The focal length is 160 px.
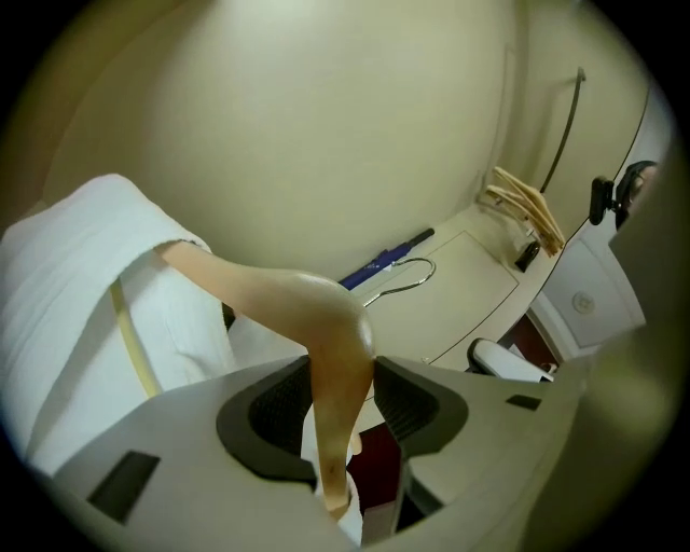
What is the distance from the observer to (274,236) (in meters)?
0.402

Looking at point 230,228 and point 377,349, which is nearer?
point 230,228

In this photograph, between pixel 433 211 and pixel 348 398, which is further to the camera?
pixel 433 211

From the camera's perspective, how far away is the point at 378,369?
0.082 m

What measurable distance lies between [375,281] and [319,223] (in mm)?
371

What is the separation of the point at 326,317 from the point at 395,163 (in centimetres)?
47.0

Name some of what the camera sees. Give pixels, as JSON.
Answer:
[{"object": "robe", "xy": [77, 281]}, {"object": "hanger", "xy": [281, 290]}]

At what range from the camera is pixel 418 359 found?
0.512 m

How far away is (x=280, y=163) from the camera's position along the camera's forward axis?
0.281 meters

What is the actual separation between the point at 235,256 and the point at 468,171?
36.16 inches

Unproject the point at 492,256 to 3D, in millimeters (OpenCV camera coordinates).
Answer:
(689, -79, 586)

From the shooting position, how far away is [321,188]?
361 millimetres

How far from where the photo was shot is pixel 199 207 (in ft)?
0.857

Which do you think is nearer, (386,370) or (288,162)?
(386,370)

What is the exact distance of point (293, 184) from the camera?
1.072 feet

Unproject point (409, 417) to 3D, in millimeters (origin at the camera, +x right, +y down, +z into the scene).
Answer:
(31, 67, 57)

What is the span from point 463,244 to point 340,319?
2.686ft

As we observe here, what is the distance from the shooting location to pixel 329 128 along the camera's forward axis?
0.869 feet
